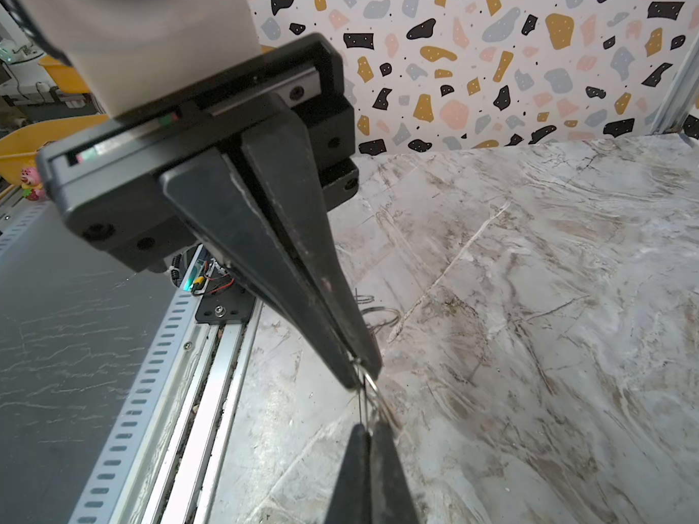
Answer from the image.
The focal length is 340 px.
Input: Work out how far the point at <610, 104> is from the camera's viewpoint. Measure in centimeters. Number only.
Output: 61.9
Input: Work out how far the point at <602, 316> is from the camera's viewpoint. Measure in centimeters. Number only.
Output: 38.5
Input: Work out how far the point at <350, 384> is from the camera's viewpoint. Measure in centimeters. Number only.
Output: 10.3
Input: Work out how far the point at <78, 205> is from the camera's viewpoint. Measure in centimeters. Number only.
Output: 9.6
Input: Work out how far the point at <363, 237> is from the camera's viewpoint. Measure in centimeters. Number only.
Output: 51.4
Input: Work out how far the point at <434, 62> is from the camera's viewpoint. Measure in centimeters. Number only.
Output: 59.7
